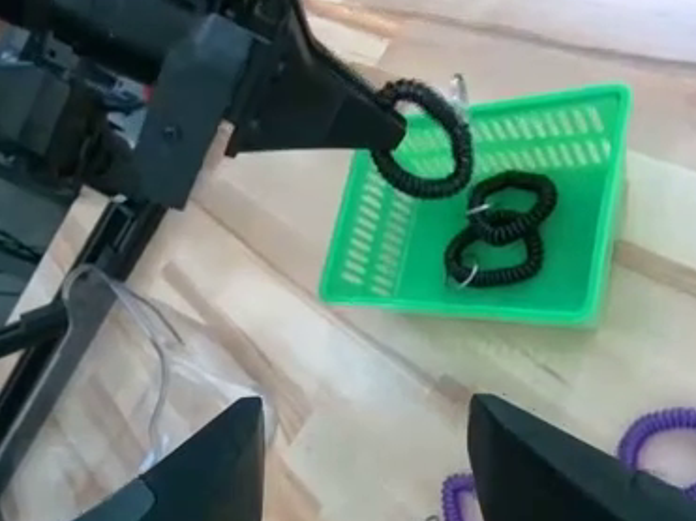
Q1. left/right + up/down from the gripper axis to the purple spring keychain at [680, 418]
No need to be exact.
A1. Right: 15 centimeters, down: 8 centimeters

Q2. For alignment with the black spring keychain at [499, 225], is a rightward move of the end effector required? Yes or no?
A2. Yes

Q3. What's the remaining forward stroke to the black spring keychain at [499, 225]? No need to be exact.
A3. 24 centimeters

